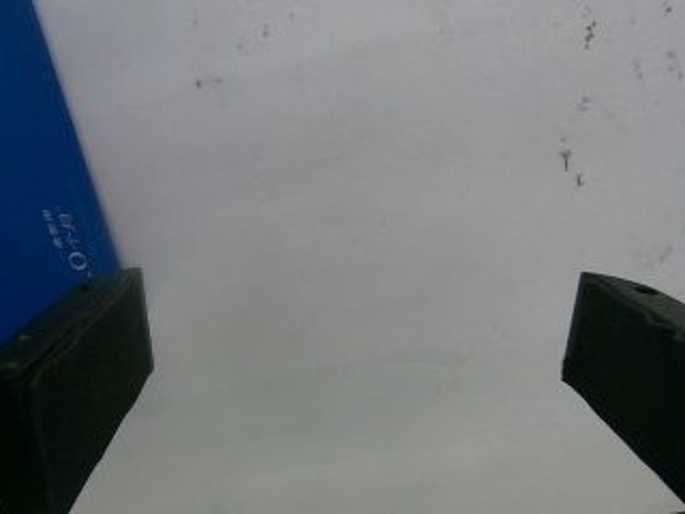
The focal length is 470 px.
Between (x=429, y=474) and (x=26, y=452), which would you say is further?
(x=429, y=474)

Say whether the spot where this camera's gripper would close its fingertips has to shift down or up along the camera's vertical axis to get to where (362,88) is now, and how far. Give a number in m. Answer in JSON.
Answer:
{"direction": "up", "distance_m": 0.072}

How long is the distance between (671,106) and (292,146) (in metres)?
0.14

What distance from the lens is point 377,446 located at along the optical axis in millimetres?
208

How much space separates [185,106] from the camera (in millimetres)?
179

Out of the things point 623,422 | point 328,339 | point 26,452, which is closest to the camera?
point 26,452

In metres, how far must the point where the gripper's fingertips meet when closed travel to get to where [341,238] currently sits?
0.08

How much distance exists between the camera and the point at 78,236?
0.16 meters

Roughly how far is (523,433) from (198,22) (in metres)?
0.22

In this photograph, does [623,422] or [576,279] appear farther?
[576,279]

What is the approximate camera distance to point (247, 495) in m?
0.21

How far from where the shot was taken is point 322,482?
0.21m

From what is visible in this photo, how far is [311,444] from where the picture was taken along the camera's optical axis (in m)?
0.21

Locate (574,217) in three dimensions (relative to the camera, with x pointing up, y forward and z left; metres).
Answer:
(0.016, 0.189, -0.091)

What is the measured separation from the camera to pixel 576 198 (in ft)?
0.61

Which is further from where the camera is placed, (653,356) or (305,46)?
(305,46)

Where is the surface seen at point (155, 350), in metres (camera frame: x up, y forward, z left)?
(-0.041, 0.199, 0.083)

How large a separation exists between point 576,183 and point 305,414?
0.481 ft

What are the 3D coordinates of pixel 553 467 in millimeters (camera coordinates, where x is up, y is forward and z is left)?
(-93, 210, -92)

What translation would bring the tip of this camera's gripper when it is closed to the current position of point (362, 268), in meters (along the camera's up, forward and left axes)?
(0.003, 0.078, -0.007)

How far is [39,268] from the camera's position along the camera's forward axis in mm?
142

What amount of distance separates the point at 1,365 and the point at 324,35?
0.514 ft

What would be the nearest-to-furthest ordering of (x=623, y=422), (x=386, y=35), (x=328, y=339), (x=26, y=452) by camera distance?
1. (x=26, y=452)
2. (x=623, y=422)
3. (x=386, y=35)
4. (x=328, y=339)

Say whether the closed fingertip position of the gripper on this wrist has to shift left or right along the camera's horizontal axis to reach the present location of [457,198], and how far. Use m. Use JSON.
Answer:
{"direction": "right", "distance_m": 0.043}

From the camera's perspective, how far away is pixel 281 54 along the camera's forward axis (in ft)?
0.58

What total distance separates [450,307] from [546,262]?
1.64 inches

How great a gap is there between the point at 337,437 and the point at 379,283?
0.07m
